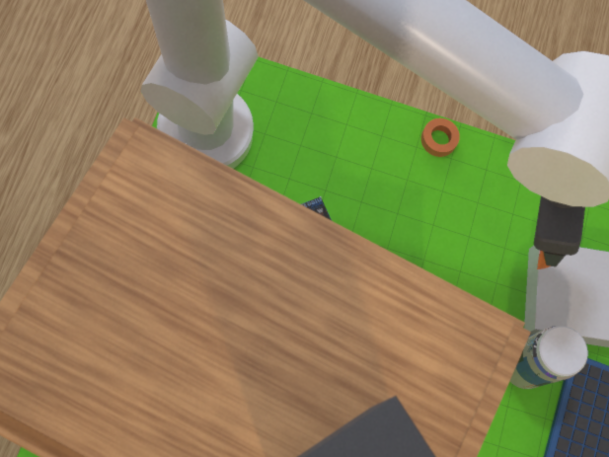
| distance camera to the surface at (590, 385) | 44.6 inches |
| estimated depth of the box @ (578, 295) | 44.8 inches |
| point-to-point distance the jar @ (550, 357)–the box @ (578, 295) | 6.8 inches |
| camera range to the surface at (530, 305) | 45.4 inches |
| the surface at (371, 240) to the surface at (590, 385) dist | 14.8 inches |
| the surface at (200, 175) ↔ the surface at (206, 450) distance | 6.2 inches |
| camera depth of the jar @ (550, 357) | 39.5 inches |
